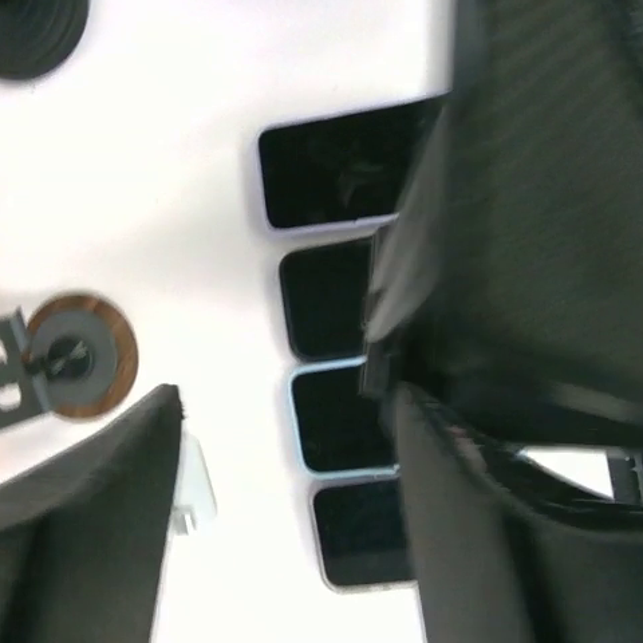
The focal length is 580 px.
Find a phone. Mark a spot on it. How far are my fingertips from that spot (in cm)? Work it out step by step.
Where the fingertips would meet: at (288, 395), depth ≈ 14.9 cm
Phone: at (359, 523), depth ≈ 37.9 cm
Forward = object depth - fingertip depth = 37.9 - 14.9 = 23.0 cm
Right of the fingertips ≈ 4.4 cm
Down from the fingertips ≈ 11.2 cm
Total distance = √(forward² + right² + down²) = √(23.0² + 4.4² + 11.2²) = 26.0 cm
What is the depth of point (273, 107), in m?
0.392
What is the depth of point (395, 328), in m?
0.136
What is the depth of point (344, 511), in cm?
38.1
